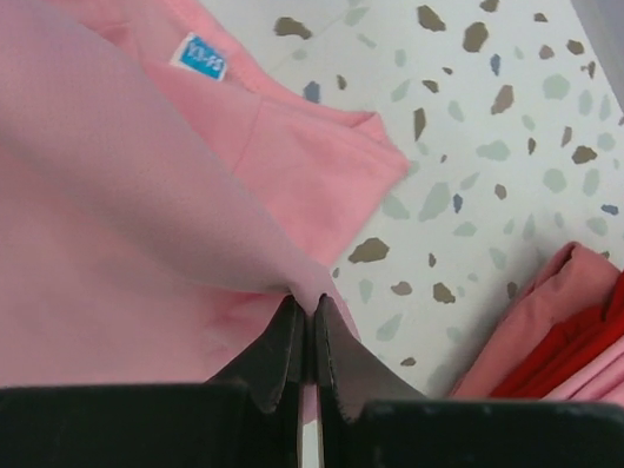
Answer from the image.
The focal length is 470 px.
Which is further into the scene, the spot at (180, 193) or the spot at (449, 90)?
the spot at (449, 90)
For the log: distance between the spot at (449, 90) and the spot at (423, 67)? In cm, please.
2.1cm
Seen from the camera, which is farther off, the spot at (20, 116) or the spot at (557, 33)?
the spot at (557, 33)
